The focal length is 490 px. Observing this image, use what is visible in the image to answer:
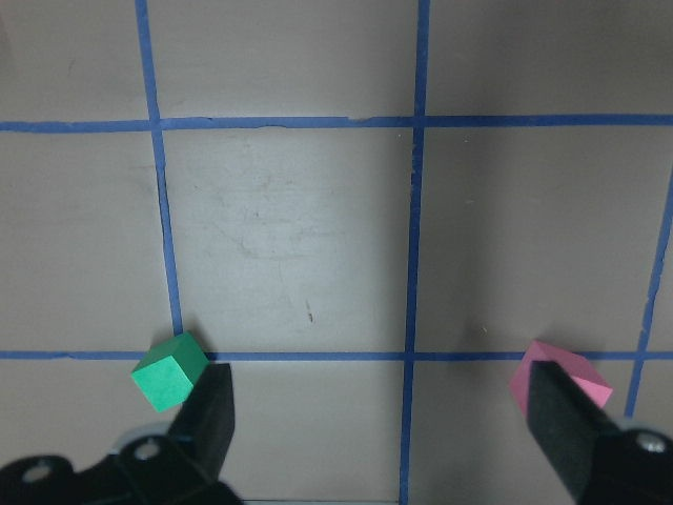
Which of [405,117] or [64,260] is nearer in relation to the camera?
[405,117]

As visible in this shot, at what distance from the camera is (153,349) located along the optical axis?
0.508 m

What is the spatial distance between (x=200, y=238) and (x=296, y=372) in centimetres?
17.3

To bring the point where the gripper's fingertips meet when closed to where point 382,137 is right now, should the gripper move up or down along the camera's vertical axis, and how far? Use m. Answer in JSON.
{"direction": "up", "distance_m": 0.142}

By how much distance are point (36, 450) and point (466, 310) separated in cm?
50.6

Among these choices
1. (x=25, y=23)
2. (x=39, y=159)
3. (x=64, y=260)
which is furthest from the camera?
(x=64, y=260)

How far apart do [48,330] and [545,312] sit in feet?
1.677

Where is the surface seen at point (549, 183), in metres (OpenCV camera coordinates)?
(0.190, -0.063, 0.458)

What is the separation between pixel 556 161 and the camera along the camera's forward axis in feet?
1.483

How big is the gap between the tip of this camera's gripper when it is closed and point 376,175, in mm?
318

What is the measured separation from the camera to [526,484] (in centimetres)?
56.3

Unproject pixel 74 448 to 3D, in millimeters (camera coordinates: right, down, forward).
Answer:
(-307, 224, 555)

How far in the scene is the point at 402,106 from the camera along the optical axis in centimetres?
43.9

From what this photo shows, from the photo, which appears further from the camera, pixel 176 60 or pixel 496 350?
pixel 496 350

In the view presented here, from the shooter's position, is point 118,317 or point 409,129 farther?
point 118,317

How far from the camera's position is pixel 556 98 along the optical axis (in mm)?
435

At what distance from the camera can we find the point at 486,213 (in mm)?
468

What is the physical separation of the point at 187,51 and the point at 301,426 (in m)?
0.395

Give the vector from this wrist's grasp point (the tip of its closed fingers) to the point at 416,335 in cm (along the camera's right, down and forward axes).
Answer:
(6.2, 4.8, 34.8)

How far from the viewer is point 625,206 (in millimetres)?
464

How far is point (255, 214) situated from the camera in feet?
1.544

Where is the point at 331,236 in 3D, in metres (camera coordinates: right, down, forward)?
(-0.013, -0.014, 0.477)

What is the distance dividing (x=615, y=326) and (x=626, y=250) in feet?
0.267

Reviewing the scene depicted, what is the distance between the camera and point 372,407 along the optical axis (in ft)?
1.752

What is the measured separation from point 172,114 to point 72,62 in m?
0.095

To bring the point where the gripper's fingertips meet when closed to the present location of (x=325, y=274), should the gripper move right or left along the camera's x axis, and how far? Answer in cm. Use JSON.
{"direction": "left", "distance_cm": 3.1}

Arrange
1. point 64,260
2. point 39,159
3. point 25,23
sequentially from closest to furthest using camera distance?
point 25,23, point 39,159, point 64,260
